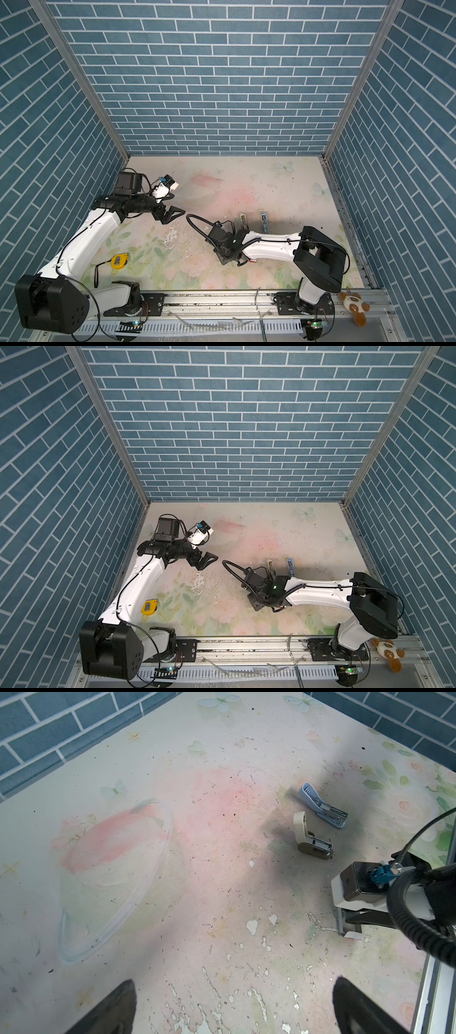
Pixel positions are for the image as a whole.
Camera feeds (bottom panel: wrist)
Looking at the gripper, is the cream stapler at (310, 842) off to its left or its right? right
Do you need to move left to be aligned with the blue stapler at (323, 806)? no
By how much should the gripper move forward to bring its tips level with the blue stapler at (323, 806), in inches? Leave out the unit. 13.3
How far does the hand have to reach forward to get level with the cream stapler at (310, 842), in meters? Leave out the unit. 0.265
